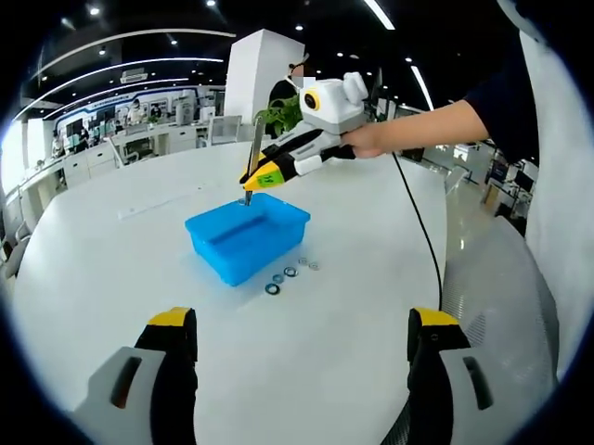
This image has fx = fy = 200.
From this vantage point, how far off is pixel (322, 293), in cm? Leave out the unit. 24.6
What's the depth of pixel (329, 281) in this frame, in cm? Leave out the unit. 26.6
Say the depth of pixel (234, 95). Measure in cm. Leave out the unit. 285.4
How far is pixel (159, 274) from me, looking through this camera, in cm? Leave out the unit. 22.1
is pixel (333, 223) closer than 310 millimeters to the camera no
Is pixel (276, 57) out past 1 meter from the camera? yes
